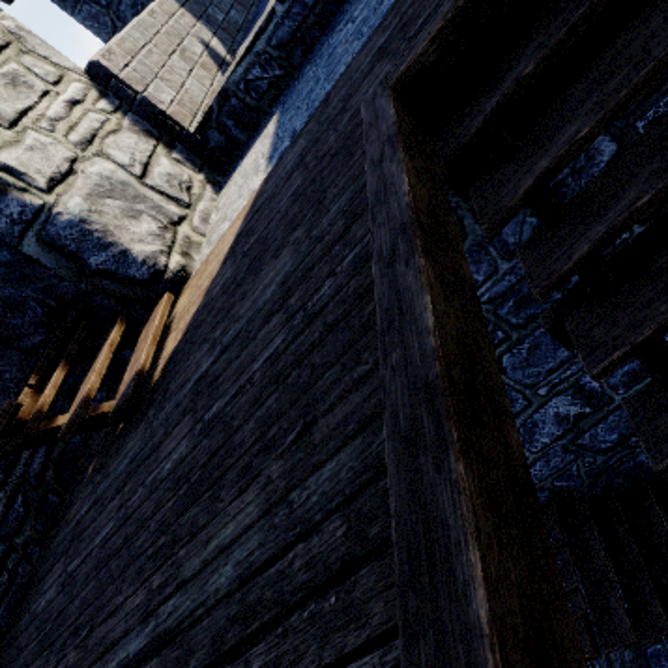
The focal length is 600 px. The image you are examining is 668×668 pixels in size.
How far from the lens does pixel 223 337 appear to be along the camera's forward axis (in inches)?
125

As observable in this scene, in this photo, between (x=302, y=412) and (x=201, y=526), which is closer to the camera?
(x=302, y=412)

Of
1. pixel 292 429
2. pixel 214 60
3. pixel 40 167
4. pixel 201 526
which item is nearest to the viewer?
pixel 292 429

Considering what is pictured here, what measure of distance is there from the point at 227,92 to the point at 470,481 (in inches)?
241

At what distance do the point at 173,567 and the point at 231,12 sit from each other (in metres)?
10.1

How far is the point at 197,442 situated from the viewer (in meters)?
2.62

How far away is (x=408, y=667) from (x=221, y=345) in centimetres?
244

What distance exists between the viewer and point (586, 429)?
245 inches

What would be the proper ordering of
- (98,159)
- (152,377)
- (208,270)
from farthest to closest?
1. (98,159)
2. (208,270)
3. (152,377)

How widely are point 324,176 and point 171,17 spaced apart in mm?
6348

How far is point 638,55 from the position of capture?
2155 mm

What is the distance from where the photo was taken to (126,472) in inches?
135

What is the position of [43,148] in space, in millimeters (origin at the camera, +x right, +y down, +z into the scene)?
(-2167, -1340, 5154)

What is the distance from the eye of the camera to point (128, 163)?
5.80m

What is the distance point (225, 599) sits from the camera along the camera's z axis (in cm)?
159

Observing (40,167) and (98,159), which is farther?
(98,159)

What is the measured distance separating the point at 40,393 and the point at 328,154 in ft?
8.92

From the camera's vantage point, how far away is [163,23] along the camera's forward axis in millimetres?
8120

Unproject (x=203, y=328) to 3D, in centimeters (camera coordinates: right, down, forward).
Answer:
(-76, 0, 373)

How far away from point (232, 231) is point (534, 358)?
3005 mm

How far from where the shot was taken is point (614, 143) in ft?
14.8

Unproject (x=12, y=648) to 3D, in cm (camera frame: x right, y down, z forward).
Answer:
(-190, 188, 353)

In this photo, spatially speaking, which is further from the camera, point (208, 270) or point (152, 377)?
point (208, 270)
